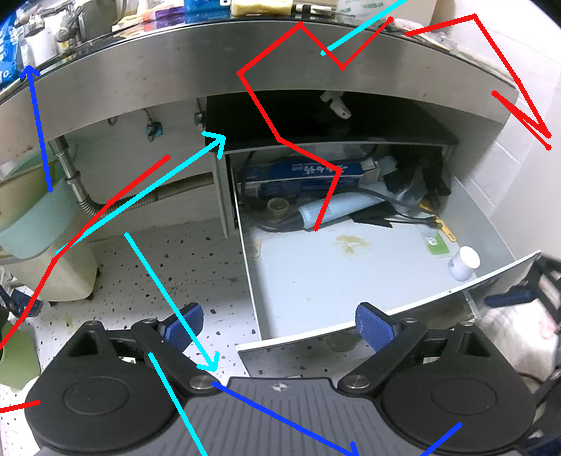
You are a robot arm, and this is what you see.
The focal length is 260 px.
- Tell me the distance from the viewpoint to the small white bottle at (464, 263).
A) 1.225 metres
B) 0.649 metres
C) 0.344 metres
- C
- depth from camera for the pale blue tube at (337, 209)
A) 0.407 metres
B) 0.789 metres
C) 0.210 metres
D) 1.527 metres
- A
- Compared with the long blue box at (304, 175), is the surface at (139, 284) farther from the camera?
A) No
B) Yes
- B
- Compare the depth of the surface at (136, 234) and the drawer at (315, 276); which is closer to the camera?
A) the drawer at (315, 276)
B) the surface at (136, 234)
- A
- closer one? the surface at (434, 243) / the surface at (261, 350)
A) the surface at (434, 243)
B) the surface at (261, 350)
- B
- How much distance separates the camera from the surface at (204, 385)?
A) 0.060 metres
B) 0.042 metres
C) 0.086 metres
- A
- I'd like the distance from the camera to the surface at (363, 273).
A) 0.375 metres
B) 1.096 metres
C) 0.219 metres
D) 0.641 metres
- A
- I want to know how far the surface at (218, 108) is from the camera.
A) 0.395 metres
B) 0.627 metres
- A
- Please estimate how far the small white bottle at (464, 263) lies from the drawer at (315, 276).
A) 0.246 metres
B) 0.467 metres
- A
